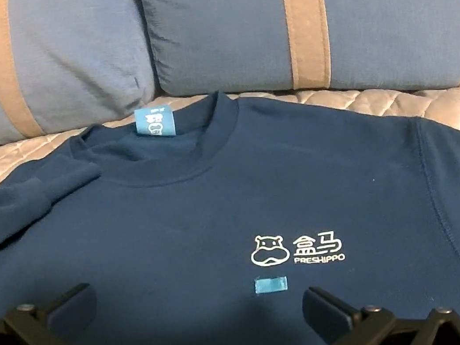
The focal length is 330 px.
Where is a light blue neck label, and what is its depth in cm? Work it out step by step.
Position in the image: (155, 122)
Endpoints: (135, 125), (174, 119)
Apparent size = √((174 − 135)² + (125 − 119)²) = 39 px
Real size ≈ 3.8 cm
Depth = focal length × real size ÷ apparent size = 330 × 3.8 ÷ 39 = 32.2 cm
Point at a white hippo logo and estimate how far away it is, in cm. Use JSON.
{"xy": [296, 251], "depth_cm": 20.4}
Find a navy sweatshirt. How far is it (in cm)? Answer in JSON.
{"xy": [203, 198], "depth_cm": 25.1}
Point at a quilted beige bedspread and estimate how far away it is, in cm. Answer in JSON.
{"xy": [446, 105], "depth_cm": 25.3}
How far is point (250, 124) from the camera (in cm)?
28.6
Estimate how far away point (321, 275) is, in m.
0.188
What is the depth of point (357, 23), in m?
0.265
